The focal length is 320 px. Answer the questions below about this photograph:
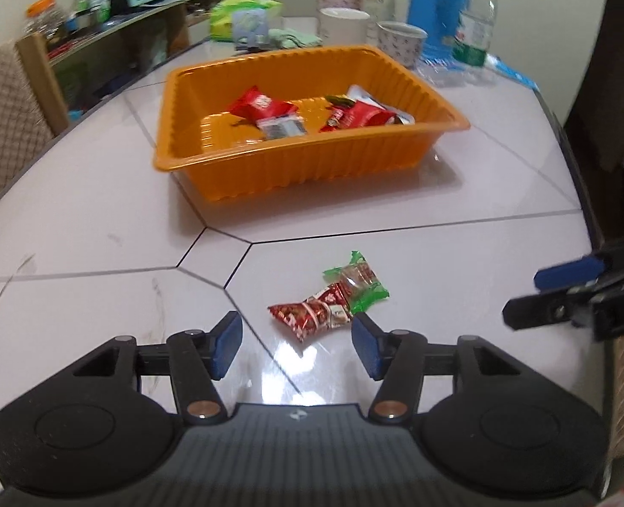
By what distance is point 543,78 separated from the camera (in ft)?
2.714

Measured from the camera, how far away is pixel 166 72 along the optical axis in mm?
467

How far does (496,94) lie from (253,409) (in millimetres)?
615

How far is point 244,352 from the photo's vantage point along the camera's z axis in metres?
0.198

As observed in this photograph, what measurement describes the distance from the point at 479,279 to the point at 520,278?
1.78 inches

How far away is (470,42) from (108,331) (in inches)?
24.61

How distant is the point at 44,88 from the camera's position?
56.6 cm

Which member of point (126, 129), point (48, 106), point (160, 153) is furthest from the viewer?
point (48, 106)

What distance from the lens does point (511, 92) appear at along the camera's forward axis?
0.473m

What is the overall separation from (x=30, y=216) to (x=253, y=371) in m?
0.318

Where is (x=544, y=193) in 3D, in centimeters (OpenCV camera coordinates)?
(28.1, -6.8, 30.3)

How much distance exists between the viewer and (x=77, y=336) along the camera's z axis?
0.627ft

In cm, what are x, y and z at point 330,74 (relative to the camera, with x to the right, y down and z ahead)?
(2.7, -23.3, 36.8)

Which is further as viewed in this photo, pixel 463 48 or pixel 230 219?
pixel 463 48

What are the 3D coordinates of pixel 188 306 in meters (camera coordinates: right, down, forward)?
(-0.088, 0.039, 0.215)

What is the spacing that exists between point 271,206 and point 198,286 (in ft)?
0.309

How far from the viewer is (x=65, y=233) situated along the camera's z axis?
0.812 feet

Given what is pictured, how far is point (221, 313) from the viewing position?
21.3 centimetres

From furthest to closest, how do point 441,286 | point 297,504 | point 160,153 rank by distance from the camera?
point 441,286, point 160,153, point 297,504

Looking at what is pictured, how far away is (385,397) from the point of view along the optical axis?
0.067m

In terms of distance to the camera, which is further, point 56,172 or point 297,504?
point 56,172

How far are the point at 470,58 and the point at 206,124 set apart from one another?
1.473 feet

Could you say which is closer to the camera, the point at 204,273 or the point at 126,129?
the point at 204,273
